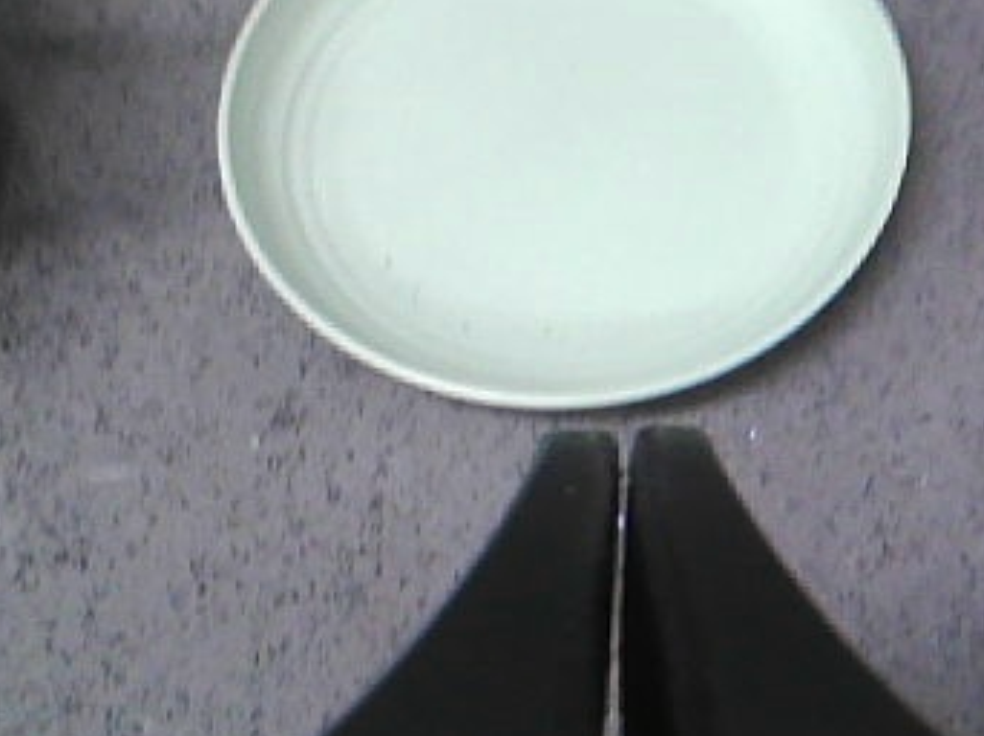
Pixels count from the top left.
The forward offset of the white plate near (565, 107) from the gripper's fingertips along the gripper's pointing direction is 304 millimeters.
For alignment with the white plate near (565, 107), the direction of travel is left.
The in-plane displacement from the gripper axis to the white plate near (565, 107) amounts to 16 millimeters left and 63 millimeters down.
